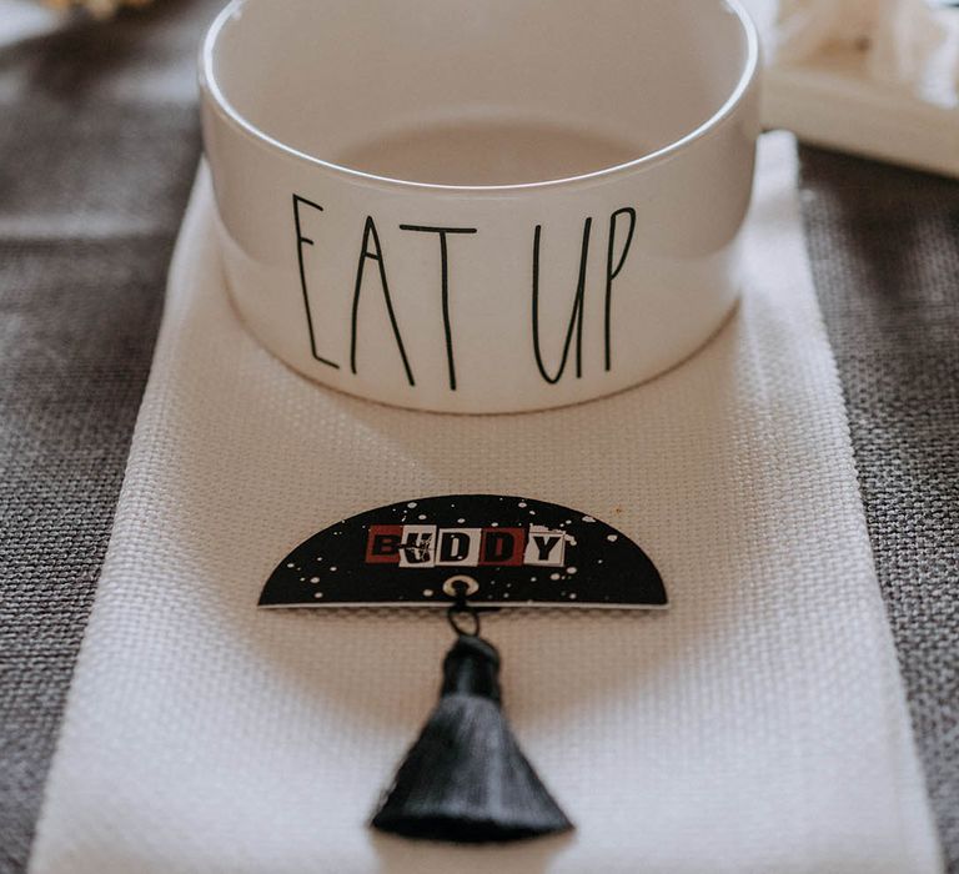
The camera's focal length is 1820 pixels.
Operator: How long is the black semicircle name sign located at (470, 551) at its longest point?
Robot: 9.0cm.
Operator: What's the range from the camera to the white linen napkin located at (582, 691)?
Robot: 41.8cm.
